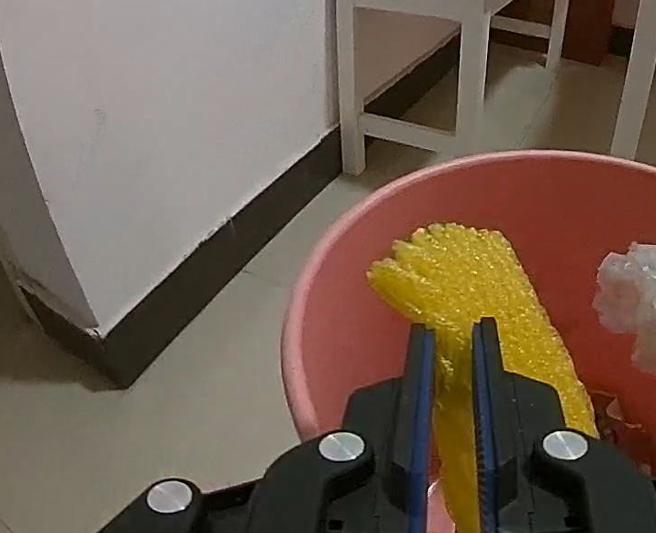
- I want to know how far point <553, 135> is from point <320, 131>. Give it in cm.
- 61.6 cm.
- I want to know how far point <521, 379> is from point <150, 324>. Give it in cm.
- 79.1 cm.
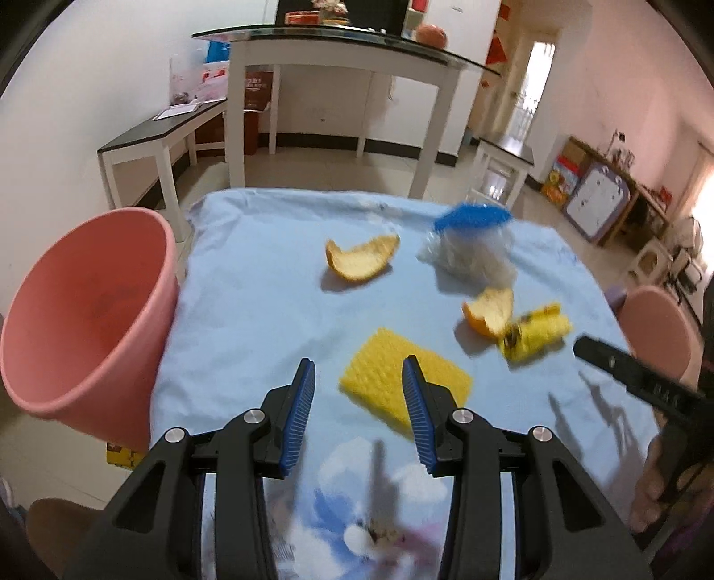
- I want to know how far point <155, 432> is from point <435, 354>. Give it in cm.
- 19.2 cm.
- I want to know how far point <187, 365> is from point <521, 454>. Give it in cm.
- 18.0 cm.
